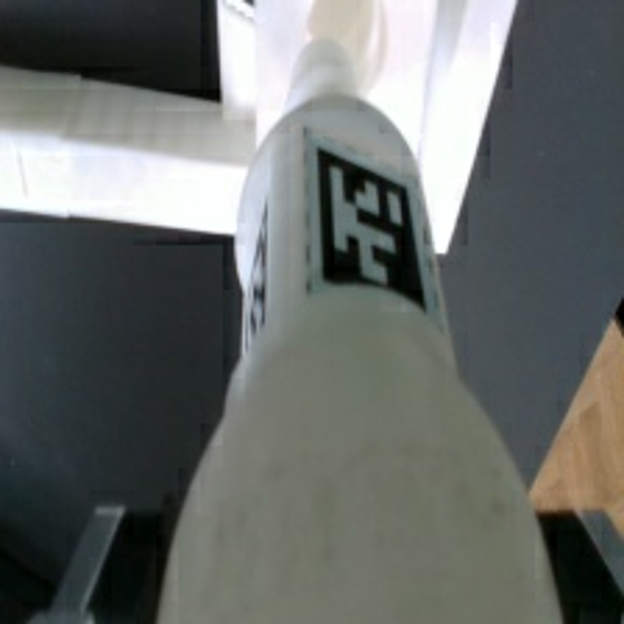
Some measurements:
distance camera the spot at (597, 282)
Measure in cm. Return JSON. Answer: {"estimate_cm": 27.6}
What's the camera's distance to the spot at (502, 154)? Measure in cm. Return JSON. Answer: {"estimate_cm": 23.2}
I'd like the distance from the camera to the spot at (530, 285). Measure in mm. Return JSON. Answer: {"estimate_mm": 270}
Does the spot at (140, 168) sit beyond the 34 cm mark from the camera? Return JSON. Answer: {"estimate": false}
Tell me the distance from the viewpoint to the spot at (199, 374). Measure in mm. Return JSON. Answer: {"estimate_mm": 265}
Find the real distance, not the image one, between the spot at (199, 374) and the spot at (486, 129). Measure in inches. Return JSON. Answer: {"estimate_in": 7.0}
